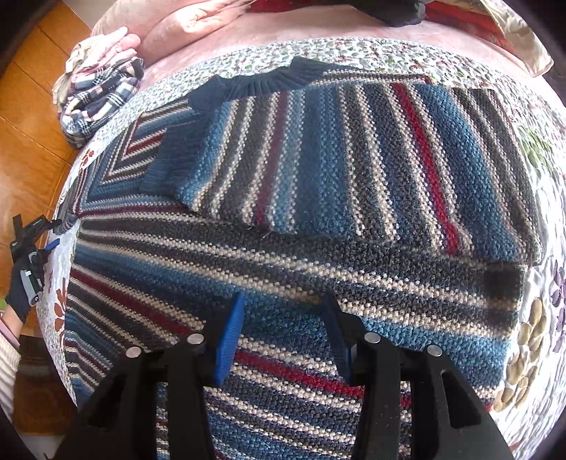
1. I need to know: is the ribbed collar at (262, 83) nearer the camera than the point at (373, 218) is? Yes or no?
No
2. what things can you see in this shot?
a striped knit sweater, a floral-patterned surface, a pile of folded cloth, other fabrics along the top, a wooden floor, gripper fingers with blue on them, and part of another gripper and someone's arm at the left.
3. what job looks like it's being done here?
folding a striped knit sweater
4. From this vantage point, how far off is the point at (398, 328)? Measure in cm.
10.3 centimeters
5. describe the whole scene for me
a striped knit sweater in blue, dark grey, cream and red lies partly folded on a light surface with a floral pattern. folded pink and plaid cloth sits at the upper left, with more fabric along the top and a brown wooden floor off to the left. two dark gripper fingers with blue parts reach in from the bottom, and another gripper shows at the left edge.
